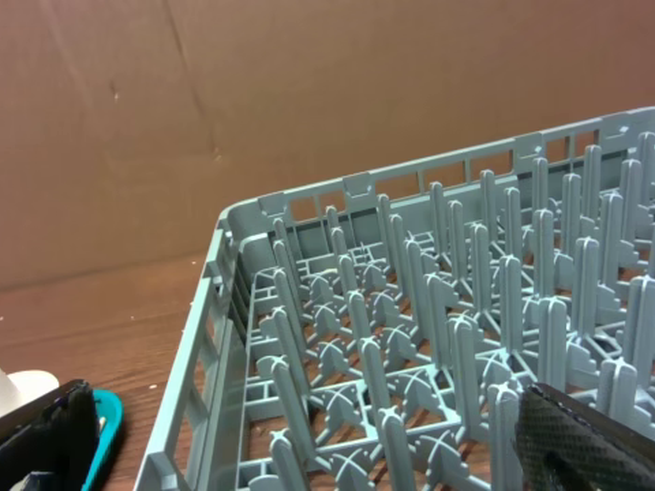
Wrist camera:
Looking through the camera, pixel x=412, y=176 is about 56.0 cm away.
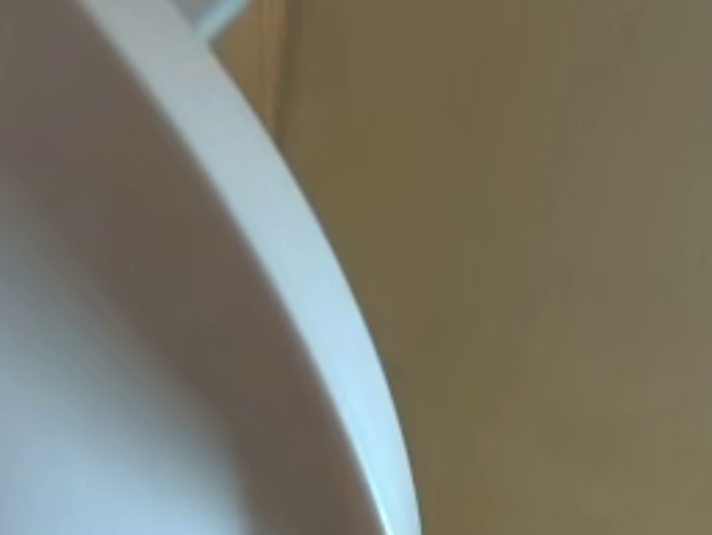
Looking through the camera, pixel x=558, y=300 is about 70.7 cm away.
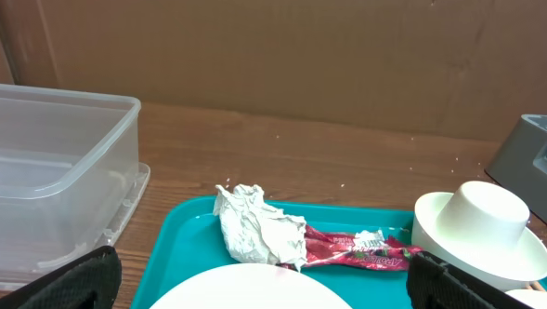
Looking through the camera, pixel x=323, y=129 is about 58.8 cm away.
